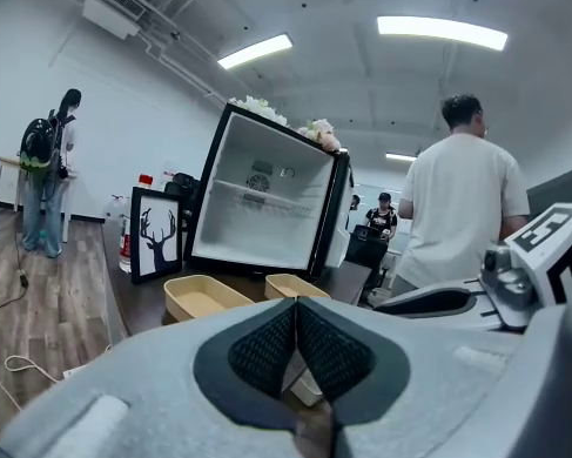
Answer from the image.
The spot at (209, 258) and the spot at (156, 150) differ in depth, and the closer of them is the spot at (209, 258).
Comparing the spot at (142, 203) and the spot at (168, 221), the smaller distance from the camera belongs to the spot at (142, 203).
The real-world distance between the spot at (417, 305) and the spot at (168, 221) is approximately 509 mm.
Ranking the spot at (417, 305) and the spot at (160, 156) by depth, the farther comes out as the spot at (160, 156).
